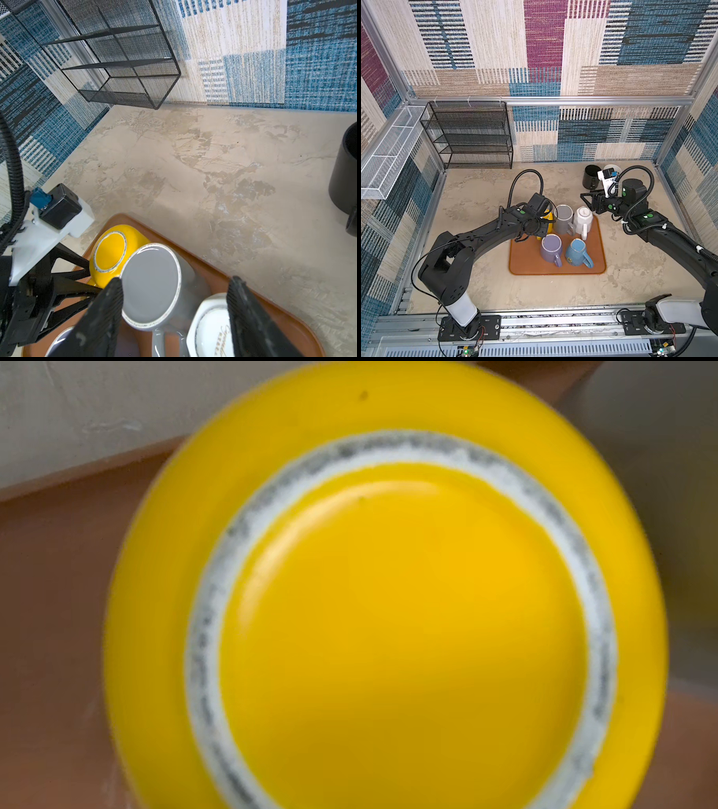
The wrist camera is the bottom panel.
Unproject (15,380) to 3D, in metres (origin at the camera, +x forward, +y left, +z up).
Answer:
(0.160, 0.101, 0.056)

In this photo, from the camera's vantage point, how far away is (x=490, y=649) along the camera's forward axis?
0.212ft

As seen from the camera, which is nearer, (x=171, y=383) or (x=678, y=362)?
(x=678, y=362)

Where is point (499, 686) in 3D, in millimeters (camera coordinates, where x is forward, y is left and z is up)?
(65, -17, -12)

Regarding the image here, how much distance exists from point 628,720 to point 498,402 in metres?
0.043

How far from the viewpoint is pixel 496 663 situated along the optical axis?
2.54 inches

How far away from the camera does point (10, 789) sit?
0.154 m

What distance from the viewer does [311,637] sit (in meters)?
0.064

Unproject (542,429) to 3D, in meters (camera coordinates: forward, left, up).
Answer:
(0.070, -0.024, 0.019)

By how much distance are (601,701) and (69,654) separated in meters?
0.147

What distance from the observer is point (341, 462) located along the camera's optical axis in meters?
0.063

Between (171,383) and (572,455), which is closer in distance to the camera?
(572,455)

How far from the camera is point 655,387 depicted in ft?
0.264

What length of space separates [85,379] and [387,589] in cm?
14.1

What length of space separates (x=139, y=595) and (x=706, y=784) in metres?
0.184

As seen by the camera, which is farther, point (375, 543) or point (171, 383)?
point (171, 383)

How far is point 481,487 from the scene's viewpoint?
6.4 centimetres

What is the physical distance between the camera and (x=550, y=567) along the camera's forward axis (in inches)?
2.54

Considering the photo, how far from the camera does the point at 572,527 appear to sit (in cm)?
6.6

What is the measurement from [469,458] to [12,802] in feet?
0.535
